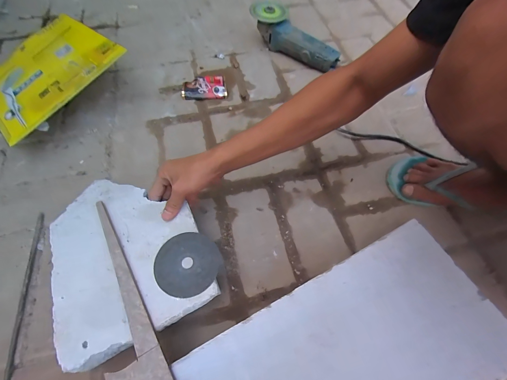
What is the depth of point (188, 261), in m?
0.338
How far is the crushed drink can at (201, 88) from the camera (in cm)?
62.2
